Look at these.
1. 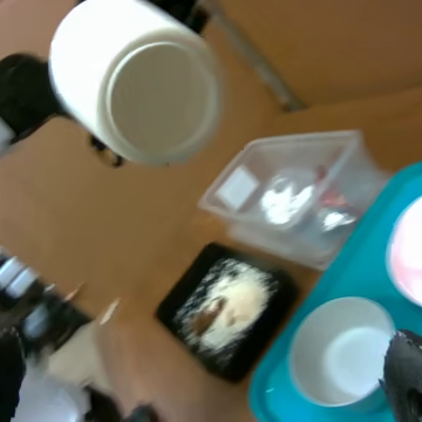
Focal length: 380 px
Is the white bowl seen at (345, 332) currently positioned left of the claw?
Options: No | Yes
No
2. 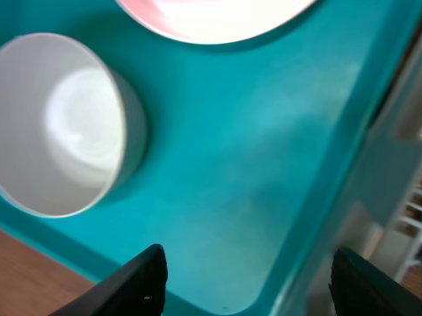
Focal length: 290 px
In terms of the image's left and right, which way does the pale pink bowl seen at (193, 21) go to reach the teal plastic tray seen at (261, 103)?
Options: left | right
right
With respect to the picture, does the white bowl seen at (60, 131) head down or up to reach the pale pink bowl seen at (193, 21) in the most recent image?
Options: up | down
up
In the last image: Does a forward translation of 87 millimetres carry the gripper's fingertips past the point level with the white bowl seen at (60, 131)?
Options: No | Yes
No
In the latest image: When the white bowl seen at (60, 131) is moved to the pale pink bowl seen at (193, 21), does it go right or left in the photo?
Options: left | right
right
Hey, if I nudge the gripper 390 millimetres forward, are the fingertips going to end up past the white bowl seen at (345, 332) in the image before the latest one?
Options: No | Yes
Yes
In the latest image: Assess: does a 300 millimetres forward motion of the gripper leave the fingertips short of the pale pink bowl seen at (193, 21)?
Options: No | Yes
No
